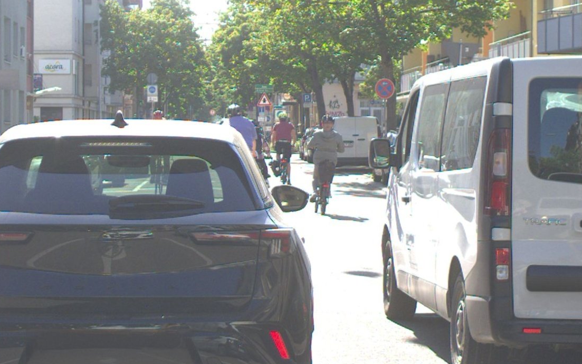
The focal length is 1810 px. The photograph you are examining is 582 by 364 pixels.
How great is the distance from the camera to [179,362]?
746 centimetres

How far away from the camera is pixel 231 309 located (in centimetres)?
753

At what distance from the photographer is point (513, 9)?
184ft

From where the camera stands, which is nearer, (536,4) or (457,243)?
(457,243)

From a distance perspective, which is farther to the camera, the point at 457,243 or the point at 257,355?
the point at 457,243

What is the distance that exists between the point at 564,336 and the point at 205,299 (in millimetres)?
3072

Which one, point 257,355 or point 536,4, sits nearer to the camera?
point 257,355

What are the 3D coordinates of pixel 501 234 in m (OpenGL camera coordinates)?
(1.16, -0.29, -10.04)

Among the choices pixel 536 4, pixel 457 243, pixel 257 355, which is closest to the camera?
pixel 257 355

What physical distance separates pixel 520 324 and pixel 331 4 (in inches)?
1867

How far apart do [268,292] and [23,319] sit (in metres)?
1.03

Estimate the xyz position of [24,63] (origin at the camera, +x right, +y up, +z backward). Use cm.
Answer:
(-1082, 479, -7306)

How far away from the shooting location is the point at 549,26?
5768cm

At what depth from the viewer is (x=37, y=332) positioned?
293 inches

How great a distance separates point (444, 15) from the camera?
188 ft

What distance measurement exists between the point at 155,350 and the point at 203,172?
82 cm

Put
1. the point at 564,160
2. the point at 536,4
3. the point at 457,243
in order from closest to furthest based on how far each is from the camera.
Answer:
1. the point at 564,160
2. the point at 457,243
3. the point at 536,4

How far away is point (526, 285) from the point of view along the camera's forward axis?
33.0ft

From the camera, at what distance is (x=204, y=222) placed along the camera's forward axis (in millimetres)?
7639

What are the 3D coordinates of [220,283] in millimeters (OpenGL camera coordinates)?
(-296, -425, -7610)

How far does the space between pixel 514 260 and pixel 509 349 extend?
1.75 ft

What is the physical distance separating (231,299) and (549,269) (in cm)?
302

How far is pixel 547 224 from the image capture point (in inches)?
396
